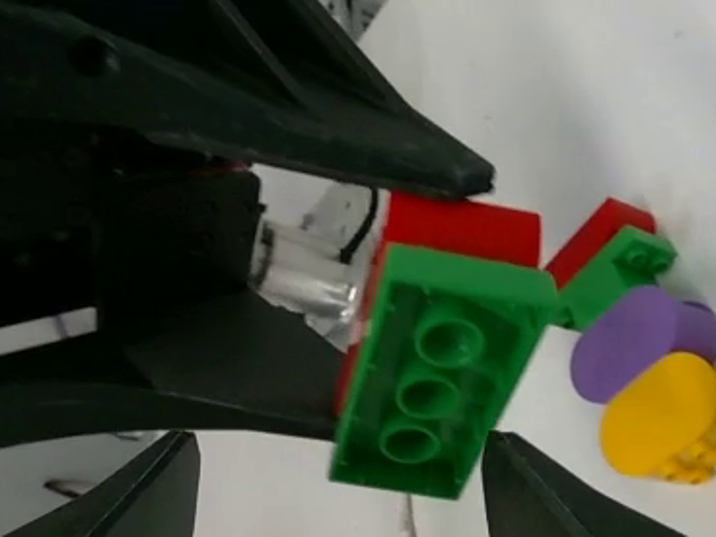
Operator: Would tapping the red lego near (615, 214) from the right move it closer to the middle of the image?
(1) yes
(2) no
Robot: (1) yes
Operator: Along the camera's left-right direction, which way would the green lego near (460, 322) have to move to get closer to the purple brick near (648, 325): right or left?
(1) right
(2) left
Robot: (1) right
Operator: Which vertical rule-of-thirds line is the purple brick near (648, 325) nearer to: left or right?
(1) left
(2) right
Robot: (2) right
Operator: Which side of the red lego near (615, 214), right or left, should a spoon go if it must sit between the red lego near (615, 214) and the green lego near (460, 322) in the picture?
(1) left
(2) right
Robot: (1) left
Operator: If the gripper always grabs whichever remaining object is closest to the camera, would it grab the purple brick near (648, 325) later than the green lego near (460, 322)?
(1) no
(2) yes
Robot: (2) yes
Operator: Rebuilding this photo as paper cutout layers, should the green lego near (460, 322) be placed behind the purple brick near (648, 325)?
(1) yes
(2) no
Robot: (2) no
